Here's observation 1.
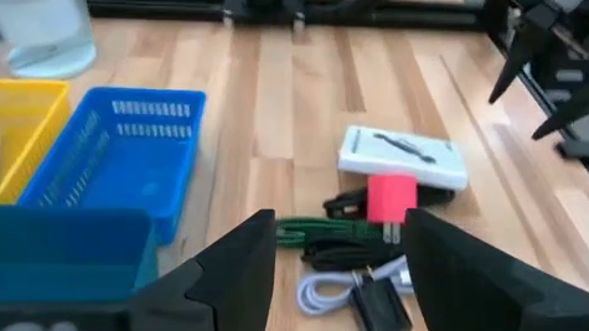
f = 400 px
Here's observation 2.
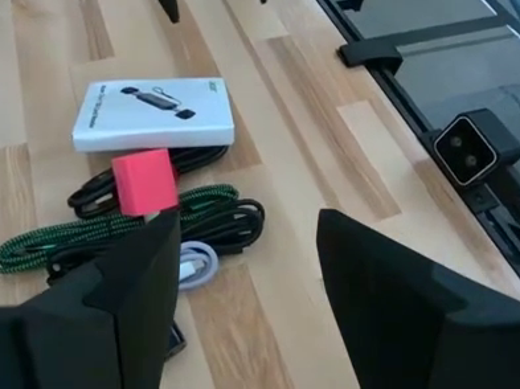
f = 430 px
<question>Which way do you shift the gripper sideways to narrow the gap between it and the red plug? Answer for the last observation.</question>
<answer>Left.</answer>
